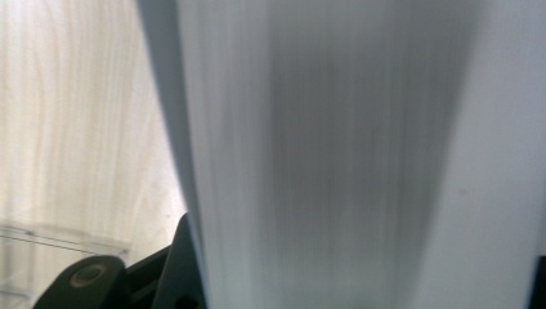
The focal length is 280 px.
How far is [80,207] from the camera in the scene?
0.939ft

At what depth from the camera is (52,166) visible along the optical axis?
28.0cm

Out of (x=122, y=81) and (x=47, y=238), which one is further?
(x=47, y=238)

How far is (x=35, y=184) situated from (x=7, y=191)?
3.1 centimetres

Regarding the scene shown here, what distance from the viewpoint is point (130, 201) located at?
28.3 cm

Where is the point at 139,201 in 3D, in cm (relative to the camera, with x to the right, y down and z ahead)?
(-13.6, 4.7, 28.3)

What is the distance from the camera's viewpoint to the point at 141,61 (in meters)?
0.261

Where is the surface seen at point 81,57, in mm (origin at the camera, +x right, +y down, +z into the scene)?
(-181, -92, 261)

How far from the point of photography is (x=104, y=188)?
0.282 m

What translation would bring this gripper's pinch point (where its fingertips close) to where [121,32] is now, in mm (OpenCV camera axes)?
(-150, -121, 144)

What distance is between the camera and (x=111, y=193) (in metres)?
0.283

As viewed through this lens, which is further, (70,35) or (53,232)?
(53,232)

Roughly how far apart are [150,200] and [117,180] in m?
0.037

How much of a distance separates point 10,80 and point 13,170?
0.089 m

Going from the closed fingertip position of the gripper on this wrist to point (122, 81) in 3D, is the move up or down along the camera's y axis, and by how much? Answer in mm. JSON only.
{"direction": "up", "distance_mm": 77}

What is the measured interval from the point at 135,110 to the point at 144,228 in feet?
0.397

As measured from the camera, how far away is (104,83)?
10.44 inches

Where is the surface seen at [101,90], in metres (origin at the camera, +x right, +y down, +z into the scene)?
(-0.165, -0.062, 0.266)

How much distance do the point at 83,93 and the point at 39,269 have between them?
198 mm

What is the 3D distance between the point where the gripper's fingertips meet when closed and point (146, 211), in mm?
227

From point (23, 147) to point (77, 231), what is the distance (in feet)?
0.325

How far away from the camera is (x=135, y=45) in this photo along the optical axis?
0.259 m

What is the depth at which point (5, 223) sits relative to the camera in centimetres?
29.1

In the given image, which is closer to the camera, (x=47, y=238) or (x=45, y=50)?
(x=45, y=50)
